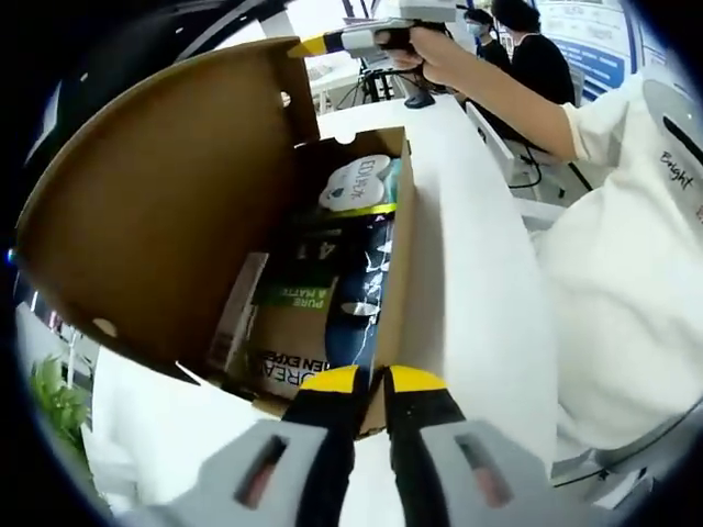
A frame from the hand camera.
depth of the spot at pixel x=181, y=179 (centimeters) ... 12.9
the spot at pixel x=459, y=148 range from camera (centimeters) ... 34.7
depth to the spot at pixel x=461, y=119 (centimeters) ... 42.3
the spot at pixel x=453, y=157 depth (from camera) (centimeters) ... 33.4
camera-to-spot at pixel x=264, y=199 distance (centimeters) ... 23.2
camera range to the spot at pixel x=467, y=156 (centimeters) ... 32.8
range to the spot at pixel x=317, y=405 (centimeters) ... 7.5
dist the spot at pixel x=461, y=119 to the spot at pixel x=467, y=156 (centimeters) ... 19.1
